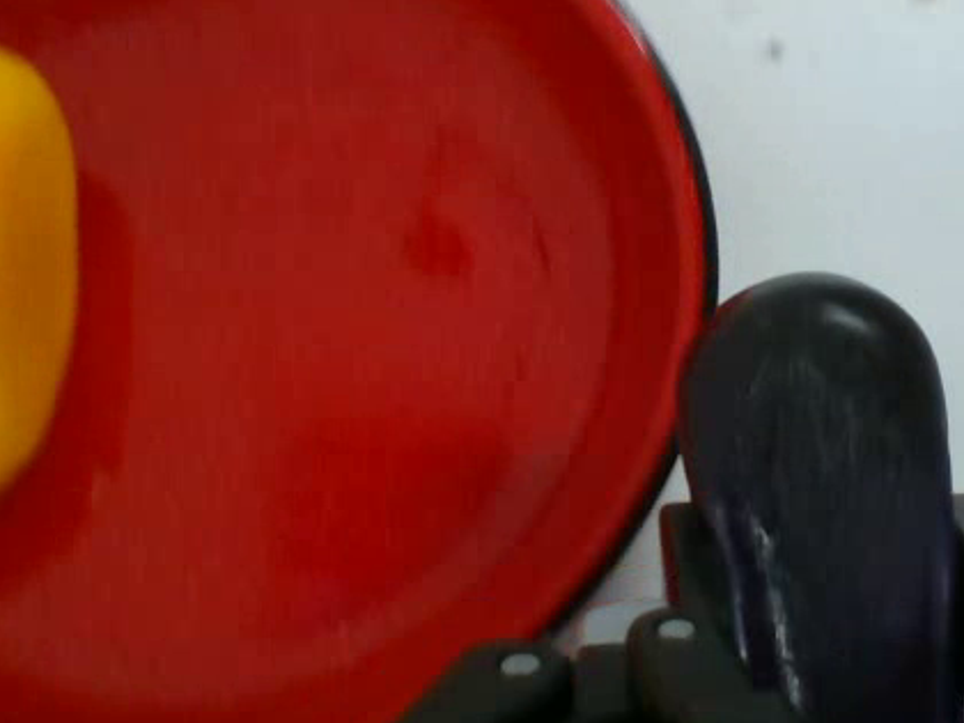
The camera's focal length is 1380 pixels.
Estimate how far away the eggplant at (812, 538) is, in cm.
18.4
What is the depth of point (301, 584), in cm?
30.2
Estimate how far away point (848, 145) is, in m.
0.346
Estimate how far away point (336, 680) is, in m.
0.294
